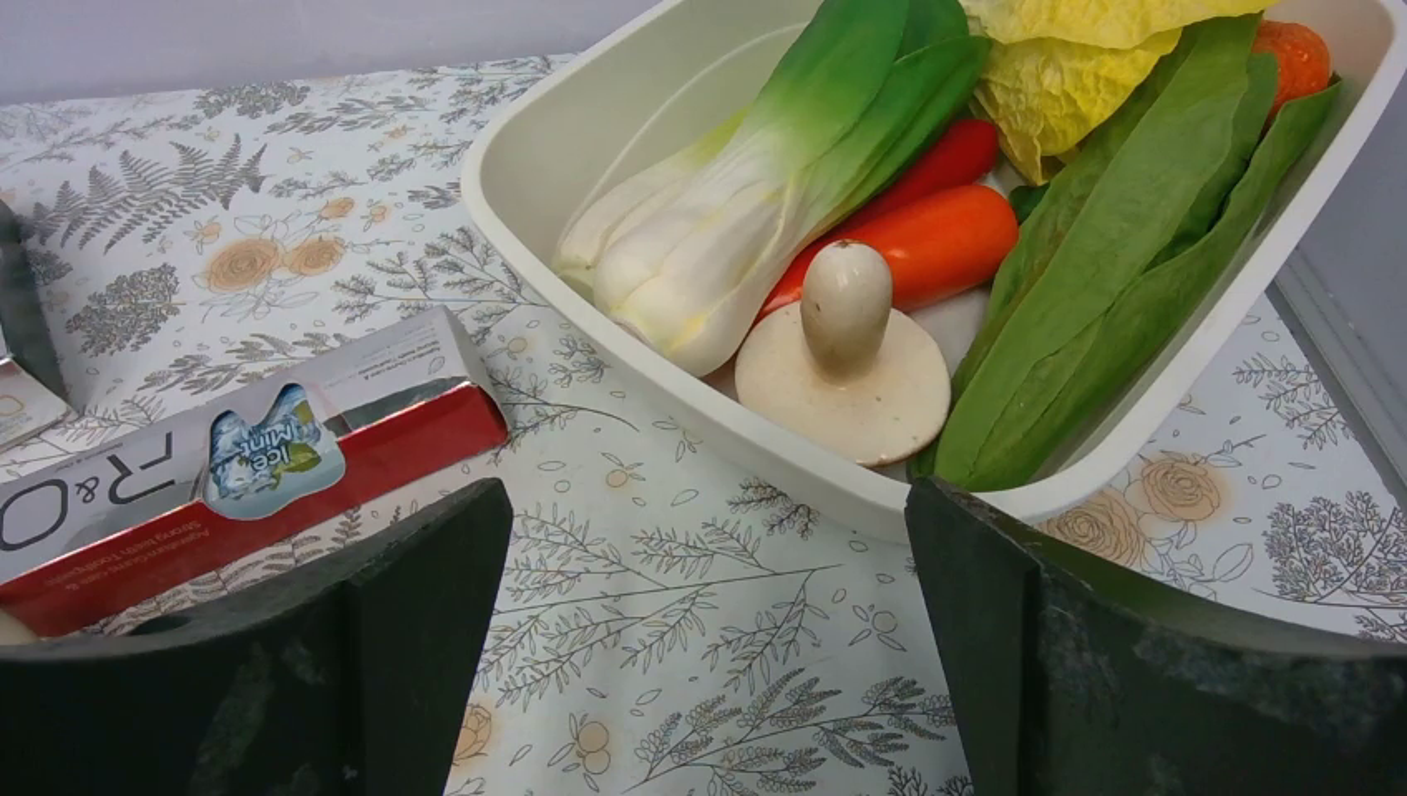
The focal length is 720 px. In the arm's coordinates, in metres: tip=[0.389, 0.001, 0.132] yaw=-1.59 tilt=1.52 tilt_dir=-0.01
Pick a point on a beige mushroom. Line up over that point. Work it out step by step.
Beige mushroom: pixel (843, 357)
Going straight down, the gripper lands at: (741, 671)
Error right in the picture ~ 0.041 m
Error up in the picture ~ 0.087 m
Picture right, in the arm's axes = (cos(yaw), sin(yaw)) = (cos(-1.59), sin(-1.59)) = (-0.019, -1.000)
Picture up, in the arm's axes = (-sin(yaw), cos(yaw)) = (1.000, -0.019)
Move = error right * picture right + error up * picture up = 0.041 * (-0.019, -1.000) + 0.087 * (1.000, -0.019) = (0.086, -0.043) m
Goal = tip + move = (0.389, 0.001) + (0.086, -0.043) = (0.475, -0.042) m
Length of the move = sqrt(0.086**2 + (-0.043)**2) = 0.096 m
Already lined up (within 0.02 m)? 0.096 >= 0.02, so no
